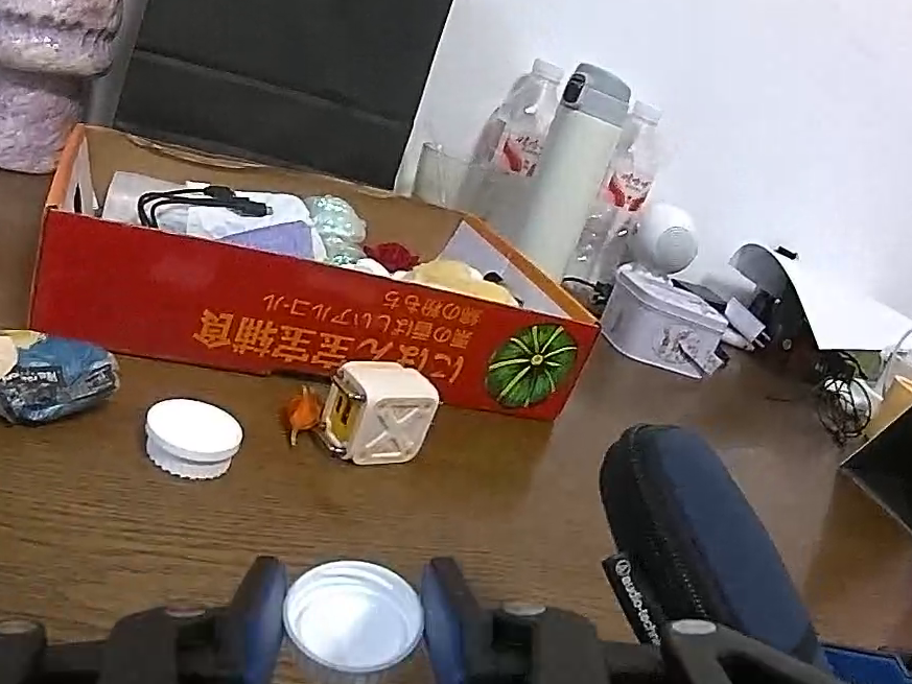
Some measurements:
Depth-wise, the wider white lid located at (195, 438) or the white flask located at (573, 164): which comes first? The wider white lid
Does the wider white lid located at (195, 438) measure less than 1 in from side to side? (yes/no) No
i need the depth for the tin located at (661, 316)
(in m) 0.660 m
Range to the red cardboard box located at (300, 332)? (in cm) 40.6 cm
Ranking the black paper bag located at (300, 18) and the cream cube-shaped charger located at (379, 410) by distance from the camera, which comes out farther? The black paper bag
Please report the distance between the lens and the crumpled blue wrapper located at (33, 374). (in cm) 31.1 cm
